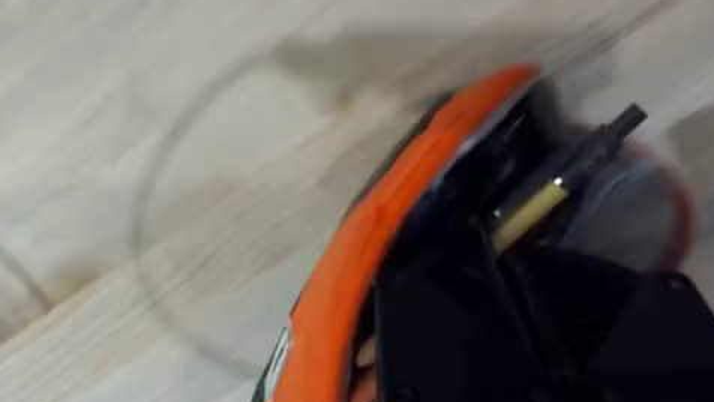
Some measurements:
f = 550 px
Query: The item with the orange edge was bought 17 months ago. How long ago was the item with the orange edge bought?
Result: 17 months ago
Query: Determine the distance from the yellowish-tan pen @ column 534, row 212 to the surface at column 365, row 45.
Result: 5.3 inches
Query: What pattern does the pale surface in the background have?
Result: It has a streaky wood-grain pattern in pale grey and beige.
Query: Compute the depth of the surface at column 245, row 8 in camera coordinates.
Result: 11.0 inches
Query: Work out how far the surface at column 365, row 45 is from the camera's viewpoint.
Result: 10.9 inches
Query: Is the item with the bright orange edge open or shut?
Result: Open
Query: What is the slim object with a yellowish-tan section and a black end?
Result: It looks like a pen or a similar slim, stick-shaped tool.
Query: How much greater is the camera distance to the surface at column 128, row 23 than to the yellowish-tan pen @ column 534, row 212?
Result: 3.7 inches
